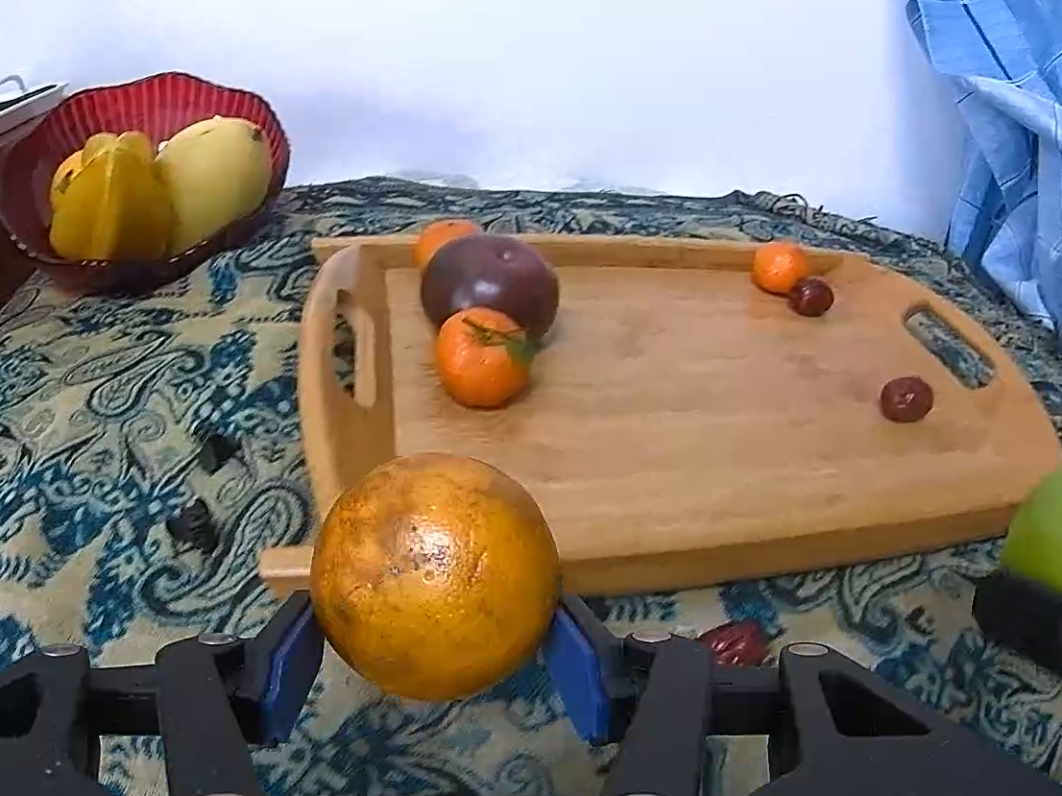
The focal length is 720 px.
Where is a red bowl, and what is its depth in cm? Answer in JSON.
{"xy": [155, 106], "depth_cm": 51.8}
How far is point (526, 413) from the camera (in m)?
0.300
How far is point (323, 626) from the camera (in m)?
0.134
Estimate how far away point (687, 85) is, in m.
0.636
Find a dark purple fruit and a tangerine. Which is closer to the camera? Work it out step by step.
Dark purple fruit: at (480, 270), depth ≈ 31.7 cm
Tangerine: at (486, 352), depth ≈ 28.6 cm
Depths: 28.6 < 31.7
Answer: tangerine
